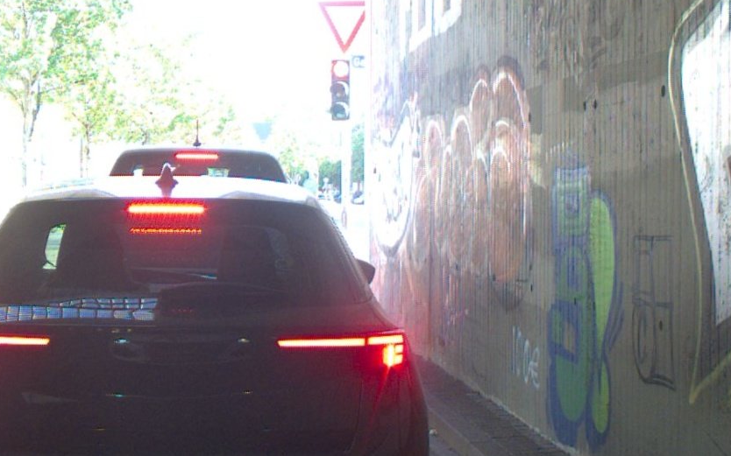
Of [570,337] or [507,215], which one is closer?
[570,337]

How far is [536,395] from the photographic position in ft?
29.0

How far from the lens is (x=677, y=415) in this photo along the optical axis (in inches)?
253

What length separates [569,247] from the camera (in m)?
8.19

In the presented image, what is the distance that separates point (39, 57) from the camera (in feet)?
172

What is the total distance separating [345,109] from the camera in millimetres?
19497

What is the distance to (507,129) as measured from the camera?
9.57m

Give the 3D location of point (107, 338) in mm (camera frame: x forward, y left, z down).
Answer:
(4214, 775, 318)

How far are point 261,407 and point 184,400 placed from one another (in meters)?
0.24

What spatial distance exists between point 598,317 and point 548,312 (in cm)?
104

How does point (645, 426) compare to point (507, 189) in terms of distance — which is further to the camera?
point (507, 189)

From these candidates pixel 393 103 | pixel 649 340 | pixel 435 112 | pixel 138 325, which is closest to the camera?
pixel 138 325

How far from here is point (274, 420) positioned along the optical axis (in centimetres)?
426

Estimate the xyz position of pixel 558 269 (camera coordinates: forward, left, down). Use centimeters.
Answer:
(833, -111, 23)

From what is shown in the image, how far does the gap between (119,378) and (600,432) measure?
3832 millimetres

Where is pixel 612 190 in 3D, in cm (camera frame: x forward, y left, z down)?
(736, -125, -18)

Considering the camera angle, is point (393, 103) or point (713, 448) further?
point (393, 103)

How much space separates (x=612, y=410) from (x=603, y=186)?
1093 mm

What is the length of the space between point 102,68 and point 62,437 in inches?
2196

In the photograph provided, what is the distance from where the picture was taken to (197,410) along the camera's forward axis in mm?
4235

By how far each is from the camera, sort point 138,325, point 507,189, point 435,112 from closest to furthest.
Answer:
point 138,325, point 507,189, point 435,112

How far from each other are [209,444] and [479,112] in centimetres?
640

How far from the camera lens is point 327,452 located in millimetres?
4316
